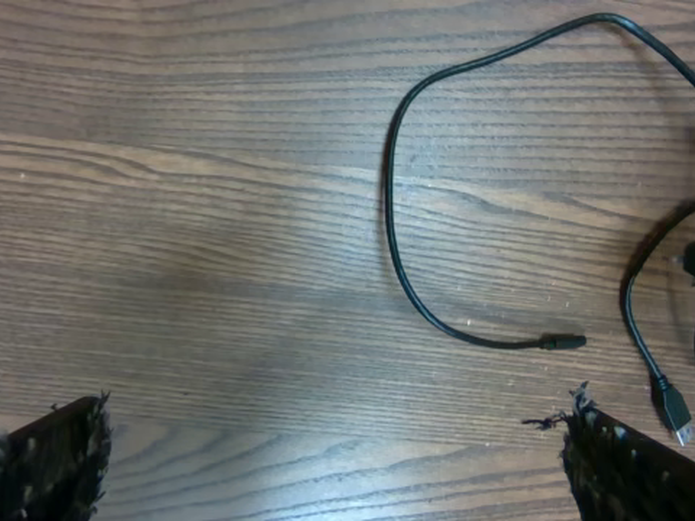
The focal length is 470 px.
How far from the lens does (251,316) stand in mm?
280

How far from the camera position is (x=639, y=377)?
0.307m

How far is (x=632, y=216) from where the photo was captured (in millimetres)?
299

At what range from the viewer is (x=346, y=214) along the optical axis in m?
0.281

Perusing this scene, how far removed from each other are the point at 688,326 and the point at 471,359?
0.148 m

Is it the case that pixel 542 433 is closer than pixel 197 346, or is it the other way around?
pixel 197 346

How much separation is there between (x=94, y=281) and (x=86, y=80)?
0.114 m

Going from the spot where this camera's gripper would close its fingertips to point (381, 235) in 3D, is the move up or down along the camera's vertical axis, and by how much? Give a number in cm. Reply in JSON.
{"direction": "up", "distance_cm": 4.9}

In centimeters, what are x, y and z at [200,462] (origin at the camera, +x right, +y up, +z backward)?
(-8.9, -12.3, -28.3)

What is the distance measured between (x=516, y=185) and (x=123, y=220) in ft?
0.769

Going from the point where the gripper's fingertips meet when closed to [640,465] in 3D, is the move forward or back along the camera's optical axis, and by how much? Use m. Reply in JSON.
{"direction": "back", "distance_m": 0.022}

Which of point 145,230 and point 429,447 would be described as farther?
point 429,447

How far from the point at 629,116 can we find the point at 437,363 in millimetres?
196

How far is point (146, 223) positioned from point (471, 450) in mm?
243

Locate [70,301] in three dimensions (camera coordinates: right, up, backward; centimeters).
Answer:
(-16.0, -2.4, -26.9)

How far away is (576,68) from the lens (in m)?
0.288

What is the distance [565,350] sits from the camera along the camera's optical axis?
301 mm

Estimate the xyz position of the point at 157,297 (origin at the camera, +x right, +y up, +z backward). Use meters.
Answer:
(-0.111, -0.022, -0.273)

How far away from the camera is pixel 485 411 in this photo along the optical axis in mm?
299

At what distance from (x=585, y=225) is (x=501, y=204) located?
0.186ft

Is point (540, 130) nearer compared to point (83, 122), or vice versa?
point (83, 122)

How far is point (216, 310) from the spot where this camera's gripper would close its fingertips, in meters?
0.197

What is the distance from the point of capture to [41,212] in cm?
26.4

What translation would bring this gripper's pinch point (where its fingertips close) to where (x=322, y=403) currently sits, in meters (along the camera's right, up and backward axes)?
(-0.014, -0.053, -0.193)

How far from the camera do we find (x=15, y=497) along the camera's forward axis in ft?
0.227
